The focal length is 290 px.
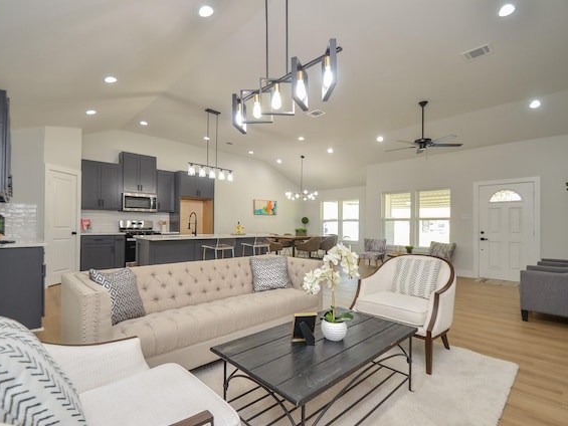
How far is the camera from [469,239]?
253 inches

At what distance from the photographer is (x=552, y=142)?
17.9ft

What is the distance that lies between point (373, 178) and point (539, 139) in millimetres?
3503

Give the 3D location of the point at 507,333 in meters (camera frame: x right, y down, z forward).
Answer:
(2.46, 1.33, 3.20)

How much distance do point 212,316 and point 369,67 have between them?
359 centimetres

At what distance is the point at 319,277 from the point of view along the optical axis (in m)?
1.88

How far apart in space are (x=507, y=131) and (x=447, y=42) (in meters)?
3.36

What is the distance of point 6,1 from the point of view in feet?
5.80

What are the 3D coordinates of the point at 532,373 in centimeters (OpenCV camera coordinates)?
(200, 130, 235)

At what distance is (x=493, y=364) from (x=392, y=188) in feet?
18.8

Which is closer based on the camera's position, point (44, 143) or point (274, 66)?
point (274, 66)

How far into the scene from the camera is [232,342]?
1771 mm

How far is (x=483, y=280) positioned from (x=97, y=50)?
7340 mm

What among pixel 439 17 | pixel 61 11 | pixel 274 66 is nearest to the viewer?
pixel 61 11

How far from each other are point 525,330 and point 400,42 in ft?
11.7

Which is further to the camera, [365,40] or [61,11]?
[365,40]

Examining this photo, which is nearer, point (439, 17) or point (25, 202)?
point (439, 17)

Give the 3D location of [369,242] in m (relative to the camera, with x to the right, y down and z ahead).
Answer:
(2.33, 0.81, 7.85)

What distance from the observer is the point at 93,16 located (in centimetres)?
218

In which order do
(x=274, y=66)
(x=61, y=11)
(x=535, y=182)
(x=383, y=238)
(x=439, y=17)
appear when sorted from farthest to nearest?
(x=383, y=238)
(x=535, y=182)
(x=274, y=66)
(x=439, y=17)
(x=61, y=11)

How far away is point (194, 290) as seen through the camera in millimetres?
2730

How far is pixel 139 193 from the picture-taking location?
6585mm

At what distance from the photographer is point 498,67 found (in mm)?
3792
